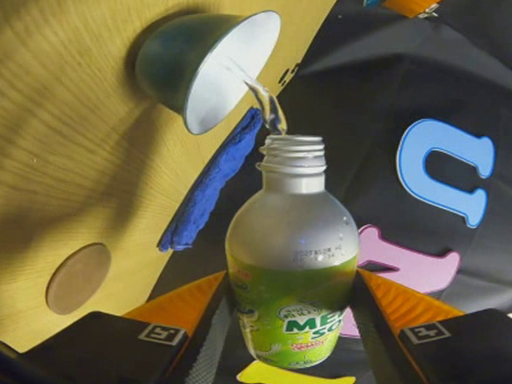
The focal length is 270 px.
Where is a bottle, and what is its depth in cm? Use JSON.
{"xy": [291, 234], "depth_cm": 10.7}
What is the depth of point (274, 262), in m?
0.106
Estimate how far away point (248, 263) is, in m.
0.111
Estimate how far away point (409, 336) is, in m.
0.073
